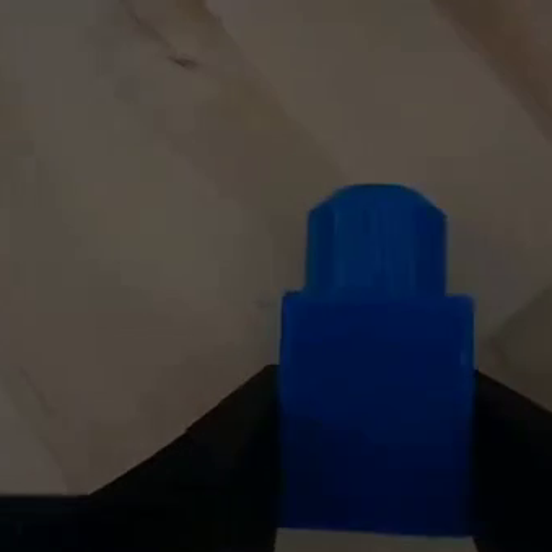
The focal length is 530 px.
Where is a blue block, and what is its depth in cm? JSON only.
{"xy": [378, 332], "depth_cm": 8.8}
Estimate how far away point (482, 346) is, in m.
0.11
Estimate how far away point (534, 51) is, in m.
0.12
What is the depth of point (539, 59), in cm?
11.7
